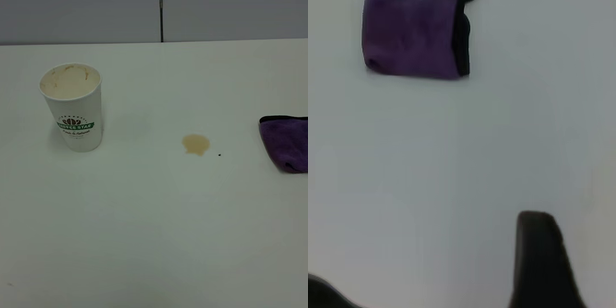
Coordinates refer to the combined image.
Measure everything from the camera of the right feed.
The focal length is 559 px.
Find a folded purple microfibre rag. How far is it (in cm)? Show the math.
Position in the image: (415, 32)
Endpoints: (363, 24), (469, 30)
Size in the image = sqrt((469 - 363)^2 + (30 - 24)^2) = 106 px
Physical size: about 11.0 cm
Depth = focal length * physical size / size in the image = 559 * 11.0 / 106 = 58.0 cm
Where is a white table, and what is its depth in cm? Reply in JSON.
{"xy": [525, 137], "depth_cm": 53.6}
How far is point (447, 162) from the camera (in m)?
0.52
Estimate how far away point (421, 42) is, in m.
0.57
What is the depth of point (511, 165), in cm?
52.1
